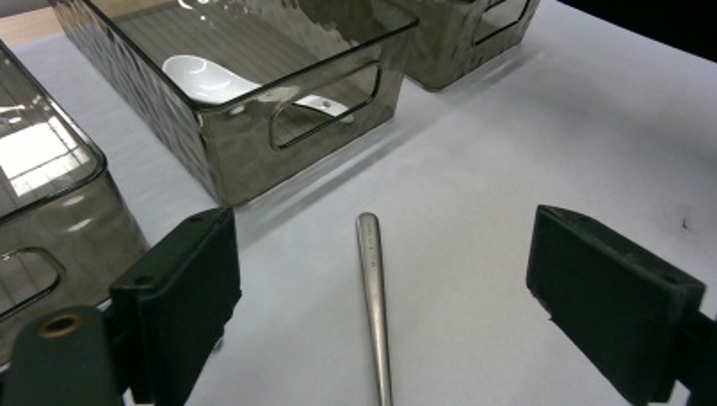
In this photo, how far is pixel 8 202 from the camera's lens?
0.21 meters

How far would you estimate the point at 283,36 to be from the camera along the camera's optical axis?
0.35 meters

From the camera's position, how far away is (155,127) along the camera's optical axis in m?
0.25

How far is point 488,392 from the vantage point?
0.18 meters

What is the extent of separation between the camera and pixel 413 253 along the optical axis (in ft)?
0.73

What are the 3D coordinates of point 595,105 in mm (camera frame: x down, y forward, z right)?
(-85, 337, 207)

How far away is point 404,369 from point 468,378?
0.03m

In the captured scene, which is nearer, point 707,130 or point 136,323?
point 136,323

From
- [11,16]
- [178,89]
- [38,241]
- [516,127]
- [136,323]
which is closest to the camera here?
[136,323]

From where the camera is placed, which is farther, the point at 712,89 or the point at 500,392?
the point at 712,89

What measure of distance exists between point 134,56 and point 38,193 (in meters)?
0.10

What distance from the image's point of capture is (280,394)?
0.17 metres

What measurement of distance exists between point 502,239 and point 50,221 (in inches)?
8.78

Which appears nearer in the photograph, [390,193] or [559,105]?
[390,193]

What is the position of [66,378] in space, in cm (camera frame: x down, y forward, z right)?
(2.3, 5.0, -3.8)

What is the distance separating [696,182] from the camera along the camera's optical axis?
289 mm

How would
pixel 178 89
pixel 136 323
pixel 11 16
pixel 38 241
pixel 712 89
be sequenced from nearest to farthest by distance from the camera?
pixel 136 323 → pixel 38 241 → pixel 178 89 → pixel 11 16 → pixel 712 89

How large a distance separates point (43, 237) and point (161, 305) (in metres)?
0.11

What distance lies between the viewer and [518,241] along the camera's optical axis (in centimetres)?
23.7

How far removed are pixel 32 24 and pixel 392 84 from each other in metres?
0.32

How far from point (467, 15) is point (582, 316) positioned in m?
0.25

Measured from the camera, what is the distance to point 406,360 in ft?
0.61

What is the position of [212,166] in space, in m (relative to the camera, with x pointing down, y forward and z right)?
(-0.019, 0.199, -0.076)
